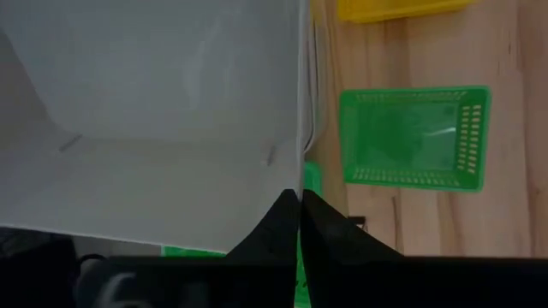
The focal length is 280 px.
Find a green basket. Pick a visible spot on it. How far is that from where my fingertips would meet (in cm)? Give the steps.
Where the fingertips would meet: at (301, 205), depth ~ 11.0 cm
Green basket: at (413, 129), depth ~ 35.1 cm
Ahead = object depth - fingertip depth = 35.1 - 11.0 = 24.1 cm
Right of the fingertips ~ 16.5 cm
Down from the fingertips ~ -5.3 cm
Distance = sqrt(ahead**2 + right**2 + down**2) = sqrt(24.1**2 + 16.5**2 + (-5.3)**2) = 29.7 cm
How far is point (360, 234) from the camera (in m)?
0.069
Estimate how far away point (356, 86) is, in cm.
37.2
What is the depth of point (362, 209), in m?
0.384
